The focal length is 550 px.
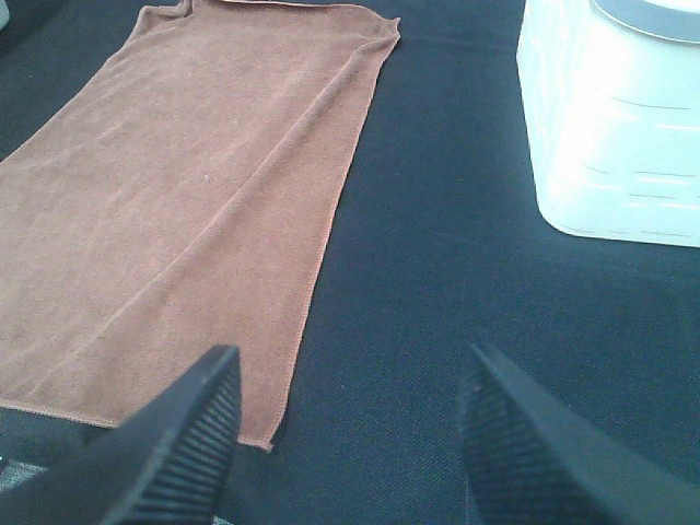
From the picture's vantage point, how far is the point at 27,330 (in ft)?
1.228

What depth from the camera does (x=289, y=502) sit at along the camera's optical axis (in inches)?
12.32

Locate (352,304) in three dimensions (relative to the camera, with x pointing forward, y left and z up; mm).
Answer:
(393, -2, -44)

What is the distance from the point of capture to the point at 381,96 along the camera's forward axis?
540mm

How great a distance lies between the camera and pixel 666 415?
34.7 centimetres

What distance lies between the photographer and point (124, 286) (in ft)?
1.308

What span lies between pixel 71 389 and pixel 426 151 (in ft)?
1.093

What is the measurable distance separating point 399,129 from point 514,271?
17.9cm

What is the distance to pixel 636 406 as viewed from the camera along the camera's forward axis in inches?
13.78

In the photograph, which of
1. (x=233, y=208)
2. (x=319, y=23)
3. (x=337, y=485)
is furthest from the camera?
(x=319, y=23)

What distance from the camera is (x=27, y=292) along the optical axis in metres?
0.393

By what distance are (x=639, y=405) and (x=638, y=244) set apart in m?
0.136

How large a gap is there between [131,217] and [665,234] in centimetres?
41.4

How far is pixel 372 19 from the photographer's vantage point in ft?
2.061

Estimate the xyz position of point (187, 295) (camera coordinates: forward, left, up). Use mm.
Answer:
(392, 116, -37)

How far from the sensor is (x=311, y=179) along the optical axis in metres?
0.468

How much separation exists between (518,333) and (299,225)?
0.603 feet

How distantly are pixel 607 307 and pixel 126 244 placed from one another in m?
0.359

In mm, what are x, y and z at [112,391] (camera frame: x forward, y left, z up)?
(348, 150, -93)

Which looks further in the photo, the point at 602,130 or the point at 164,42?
the point at 164,42

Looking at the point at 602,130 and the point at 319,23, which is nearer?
the point at 602,130

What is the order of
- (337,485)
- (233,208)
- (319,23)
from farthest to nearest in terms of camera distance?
1. (319,23)
2. (233,208)
3. (337,485)

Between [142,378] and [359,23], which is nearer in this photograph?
[142,378]
